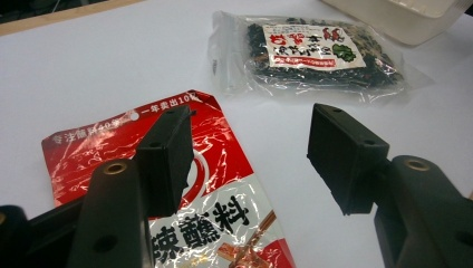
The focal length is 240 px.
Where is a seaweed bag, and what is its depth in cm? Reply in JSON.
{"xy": [282, 56], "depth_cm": 30.4}
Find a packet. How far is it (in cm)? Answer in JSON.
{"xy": [222, 232], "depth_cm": 18.2}
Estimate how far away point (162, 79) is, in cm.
29.3
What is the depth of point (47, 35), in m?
0.332
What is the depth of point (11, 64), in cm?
29.0
